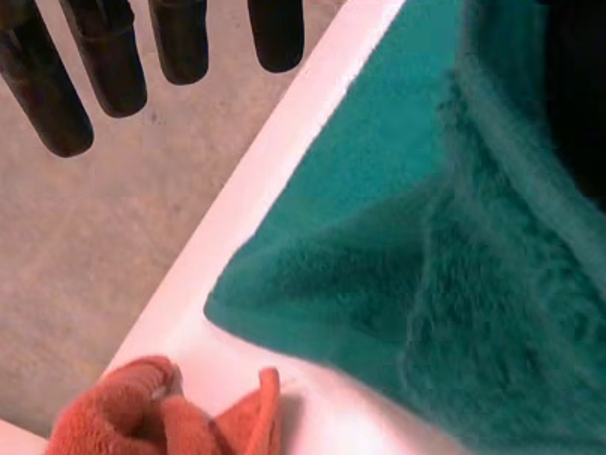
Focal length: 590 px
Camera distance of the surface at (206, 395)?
The camera is 34.2 cm from the surface at (206, 395).

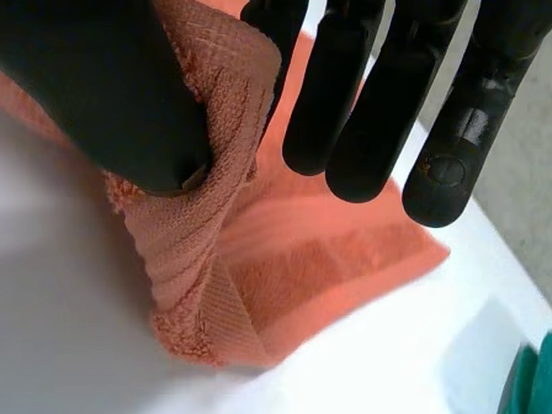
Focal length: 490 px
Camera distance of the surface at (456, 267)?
The camera is 43.3 cm from the surface at (456, 267).

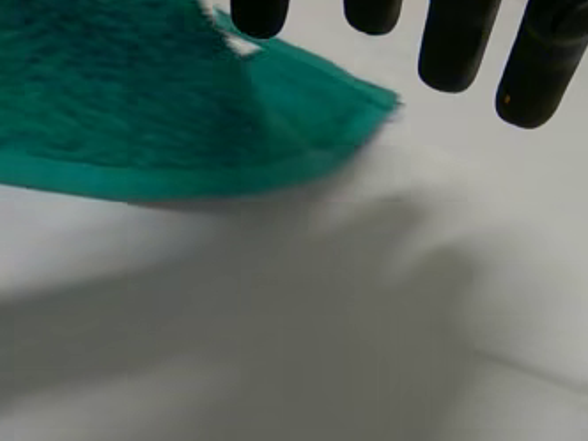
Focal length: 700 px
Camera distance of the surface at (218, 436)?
The camera is 12.0 cm from the surface at (218, 436).

